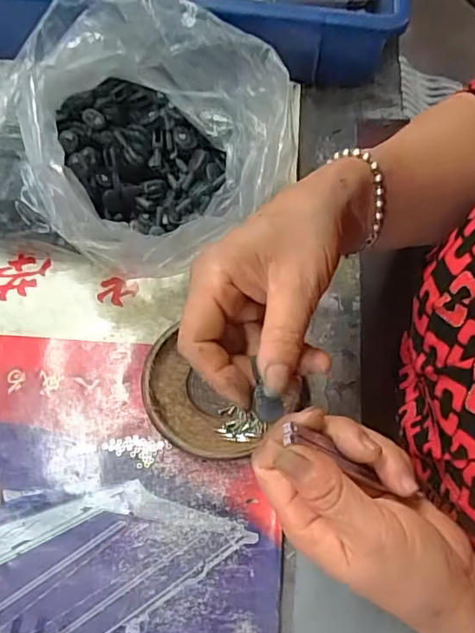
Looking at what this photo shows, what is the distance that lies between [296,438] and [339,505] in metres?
0.036

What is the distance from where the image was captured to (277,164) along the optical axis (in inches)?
16.84

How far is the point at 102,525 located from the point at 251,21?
400mm

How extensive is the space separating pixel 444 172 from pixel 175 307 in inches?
8.41

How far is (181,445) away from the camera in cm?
37.4

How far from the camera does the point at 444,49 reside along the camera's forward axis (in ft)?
3.960

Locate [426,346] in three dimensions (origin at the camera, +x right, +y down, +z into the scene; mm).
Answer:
(102, 20, 299)

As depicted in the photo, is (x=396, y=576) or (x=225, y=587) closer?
(x=396, y=576)

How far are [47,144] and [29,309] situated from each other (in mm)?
129

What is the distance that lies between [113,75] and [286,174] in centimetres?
15.1

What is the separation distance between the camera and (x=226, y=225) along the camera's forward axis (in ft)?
1.332

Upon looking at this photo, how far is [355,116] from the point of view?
0.509m

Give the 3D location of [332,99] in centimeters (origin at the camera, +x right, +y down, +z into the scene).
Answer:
(8.4, -19.1, 52.5)

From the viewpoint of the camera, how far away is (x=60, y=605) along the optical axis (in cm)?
33.9

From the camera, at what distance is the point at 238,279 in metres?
0.271

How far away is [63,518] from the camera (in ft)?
1.190

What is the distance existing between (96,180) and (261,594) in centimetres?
33.1

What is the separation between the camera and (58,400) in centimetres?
39.9

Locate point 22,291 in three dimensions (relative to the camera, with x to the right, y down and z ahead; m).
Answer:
(-0.177, -0.015, 0.435)
